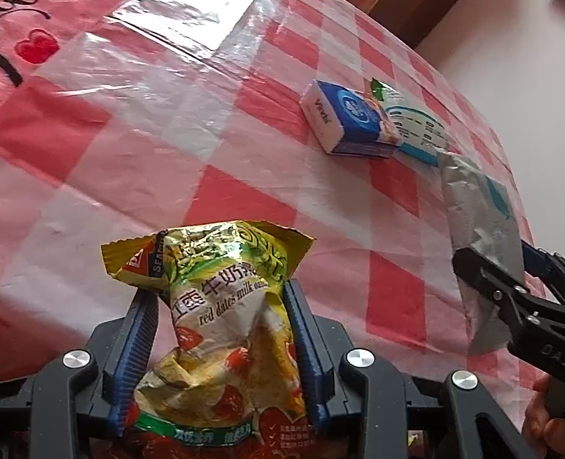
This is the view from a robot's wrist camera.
**Which is at a greater distance from the camera, the spot at pixel (416,333) or the spot at pixel (38,362)?
a) the spot at pixel (38,362)
b) the spot at pixel (416,333)**
b

**Can you tell how far the spot at pixel (172,122) is from the camera?
a) 5 inches
b) 7 inches
c) 10 inches**
b

**Which is the closer of the two, the spot at pixel (264,327) or the spot at pixel (210,73)?
a) the spot at pixel (210,73)
b) the spot at pixel (264,327)**
b

**Looking at this photo, what's the depth of the spot at pixel (377,310)?
a) 29 inches
b) 12 inches
c) 19 inches
d) 8 inches**
d

**Depth reading at the spot at pixel (198,70)?
a) 5 inches
b) 9 inches
c) 2 inches
d) 3 inches**
b

**How much distance lies between the spot at pixel (416,333) and the spot at pixel (198,70), point to point?
a) 2 inches
b) 9 inches
c) 3 inches
d) 5 inches**
b

